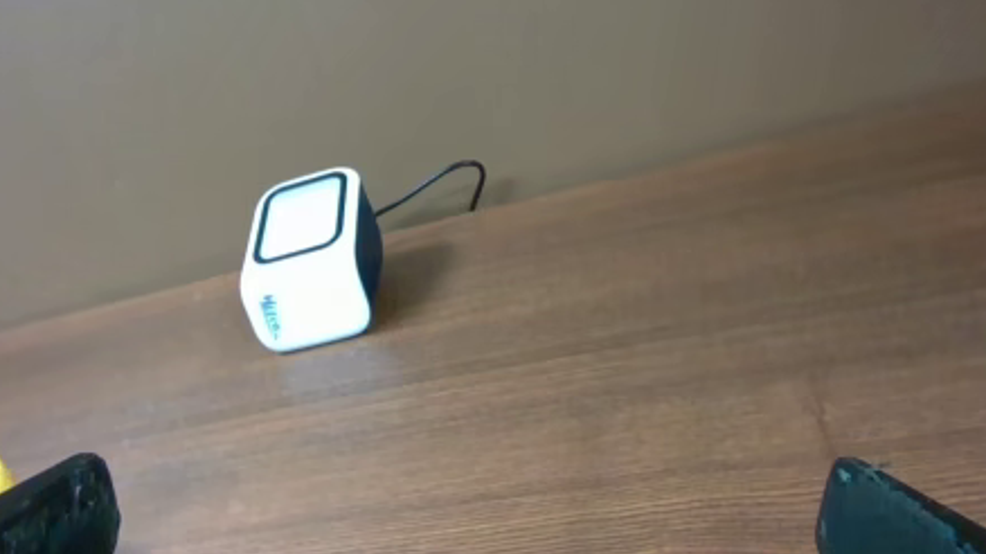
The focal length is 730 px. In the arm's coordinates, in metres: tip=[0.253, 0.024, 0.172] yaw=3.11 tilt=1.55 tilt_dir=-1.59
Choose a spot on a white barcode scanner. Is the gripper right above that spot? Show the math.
White barcode scanner: at (318, 251)
Where the gripper would land: below the picture
Gap right in the picture ≈ -0.154 m
Gap up in the picture ≈ 0.379 m
Picture right, in the arm's axes = (cos(yaw), sin(yaw)) = (cos(3.11), sin(3.11)) = (-1.000, 0.032)
Picture up, in the arm's axes = (-sin(yaw), cos(yaw)) = (-0.032, -1.000)
Move = gap right × picture right + gap up × picture up = -0.154 × (-1.000, 0.032) + 0.379 × (-0.032, -1.000) = (0.142, -0.384) m
Target = tip + move = (0.253, 0.024) + (0.142, -0.384) = (0.395, -0.360) m
Length of the move = √(0.142² + (-0.384)²) = 0.409 m
Lined up (within 0.02 m)? 0.409 ≥ 0.02, so no
